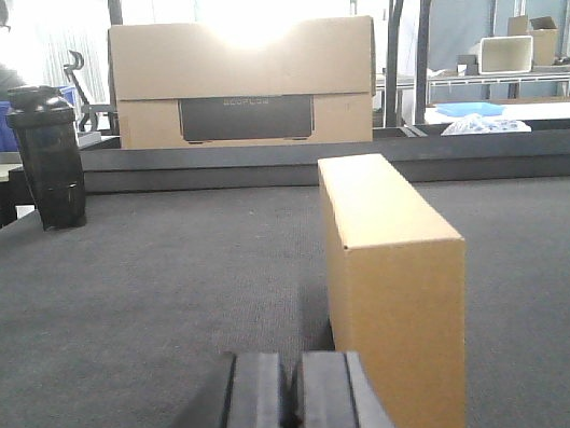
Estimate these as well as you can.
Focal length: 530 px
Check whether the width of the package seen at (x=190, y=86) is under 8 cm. no
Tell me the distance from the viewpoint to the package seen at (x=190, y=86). 96.5 cm
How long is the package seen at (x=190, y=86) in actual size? 46.7 cm
